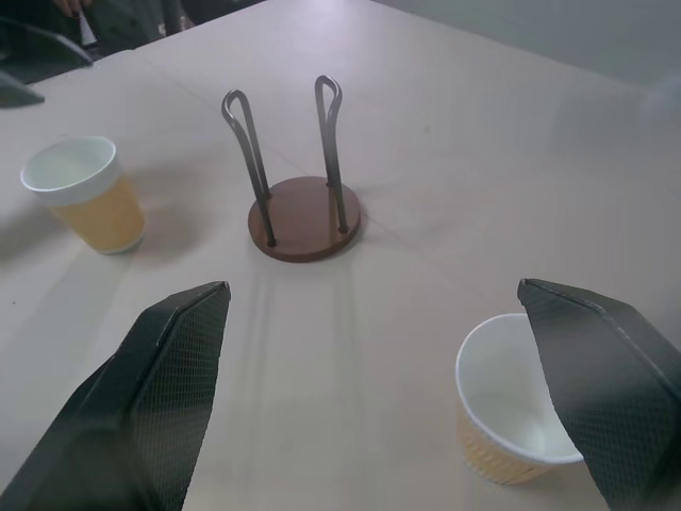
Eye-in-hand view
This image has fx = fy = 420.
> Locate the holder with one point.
(x=304, y=213)
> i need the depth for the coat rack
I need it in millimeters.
Not in view
